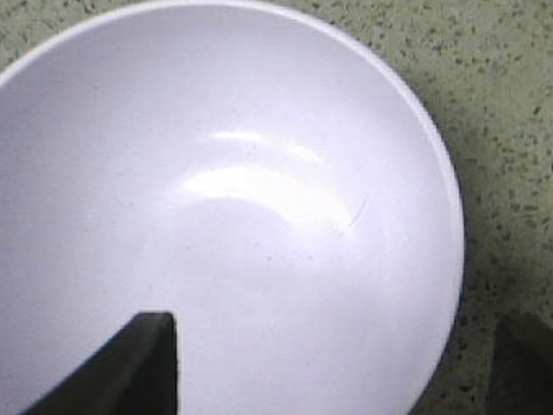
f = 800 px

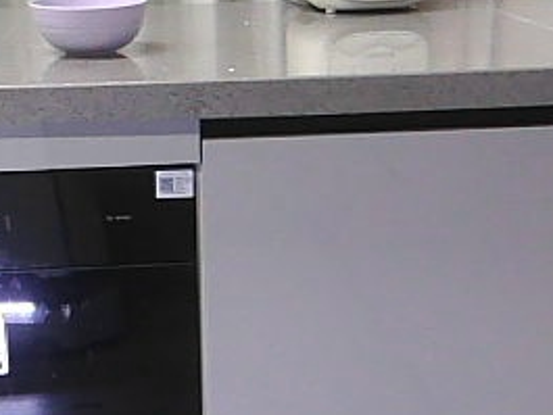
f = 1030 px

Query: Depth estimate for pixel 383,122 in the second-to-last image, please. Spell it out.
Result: twenty-one centimetres
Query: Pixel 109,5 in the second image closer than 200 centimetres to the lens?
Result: yes
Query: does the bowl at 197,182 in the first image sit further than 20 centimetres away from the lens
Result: yes
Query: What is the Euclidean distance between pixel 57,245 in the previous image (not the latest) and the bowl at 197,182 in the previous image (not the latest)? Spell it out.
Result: four centimetres
